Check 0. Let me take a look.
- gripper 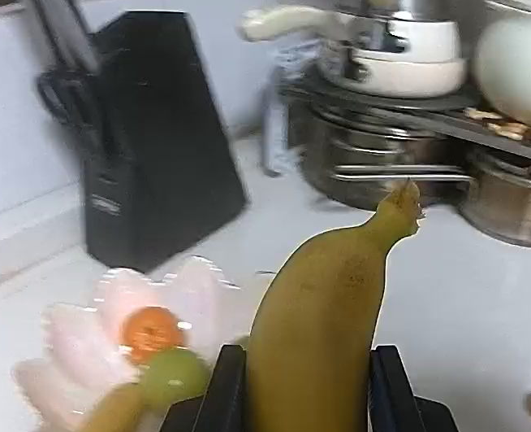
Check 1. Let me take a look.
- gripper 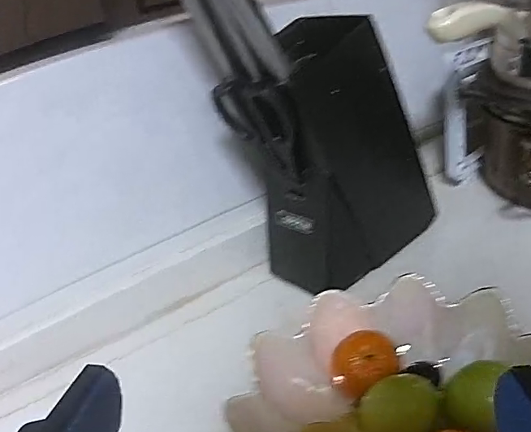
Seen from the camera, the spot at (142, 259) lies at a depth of 449 millimetres.
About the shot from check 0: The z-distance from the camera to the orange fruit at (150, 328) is 333 millimetres.
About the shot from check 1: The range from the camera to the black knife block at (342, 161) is 390 millimetres.
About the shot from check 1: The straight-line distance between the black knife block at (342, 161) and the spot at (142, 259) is 201 millimetres.
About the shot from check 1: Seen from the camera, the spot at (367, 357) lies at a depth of 303 millimetres.
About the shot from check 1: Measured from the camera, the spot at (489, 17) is 370 millimetres away.
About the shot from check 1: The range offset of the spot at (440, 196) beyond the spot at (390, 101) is 161 millimetres.
